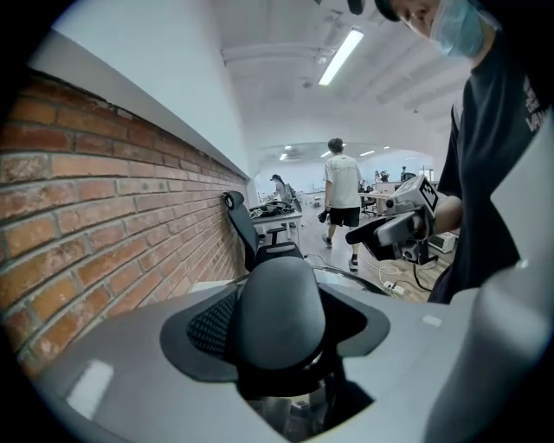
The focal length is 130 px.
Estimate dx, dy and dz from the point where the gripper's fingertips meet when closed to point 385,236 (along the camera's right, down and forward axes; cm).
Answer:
(14.4, -3.3, 3.9)

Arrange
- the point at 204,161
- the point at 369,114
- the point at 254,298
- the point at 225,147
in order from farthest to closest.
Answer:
the point at 369,114, the point at 225,147, the point at 204,161, the point at 254,298

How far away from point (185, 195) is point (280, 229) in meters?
1.125

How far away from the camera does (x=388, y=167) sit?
3411mm

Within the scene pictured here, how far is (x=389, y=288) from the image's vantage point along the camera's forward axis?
1.123 m

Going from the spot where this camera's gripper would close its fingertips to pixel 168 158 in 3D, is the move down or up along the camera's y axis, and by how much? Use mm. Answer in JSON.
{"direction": "up", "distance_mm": 331}

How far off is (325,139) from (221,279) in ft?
10.955

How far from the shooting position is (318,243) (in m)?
2.520

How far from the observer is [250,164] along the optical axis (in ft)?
8.661

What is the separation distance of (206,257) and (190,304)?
727mm

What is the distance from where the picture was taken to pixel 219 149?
0.777m

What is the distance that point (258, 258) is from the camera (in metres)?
1.223

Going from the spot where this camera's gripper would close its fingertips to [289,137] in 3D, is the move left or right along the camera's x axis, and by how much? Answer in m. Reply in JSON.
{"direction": "right", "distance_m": 0.288}

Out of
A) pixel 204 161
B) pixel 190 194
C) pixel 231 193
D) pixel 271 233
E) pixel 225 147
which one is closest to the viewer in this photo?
pixel 190 194

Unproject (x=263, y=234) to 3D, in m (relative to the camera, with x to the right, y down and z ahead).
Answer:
(-0.293, 0.307, 3.006)

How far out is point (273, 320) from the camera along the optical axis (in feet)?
0.256

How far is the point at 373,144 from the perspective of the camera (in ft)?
8.990

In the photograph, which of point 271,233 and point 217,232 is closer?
point 217,232

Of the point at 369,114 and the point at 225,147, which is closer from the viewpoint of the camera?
the point at 225,147

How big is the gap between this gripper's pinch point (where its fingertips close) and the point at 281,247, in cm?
99.2

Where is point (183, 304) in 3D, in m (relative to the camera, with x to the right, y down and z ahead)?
(-0.061, 0.055, 0.066)

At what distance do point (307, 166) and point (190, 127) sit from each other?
5.235 m

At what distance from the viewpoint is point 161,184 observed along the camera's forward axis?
0.402 metres

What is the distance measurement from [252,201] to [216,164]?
1790 millimetres

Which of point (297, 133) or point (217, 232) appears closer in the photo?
point (217, 232)

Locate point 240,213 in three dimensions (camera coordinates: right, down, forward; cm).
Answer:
(-33.9, -8.0, 120.2)

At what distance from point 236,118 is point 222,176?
1153 mm
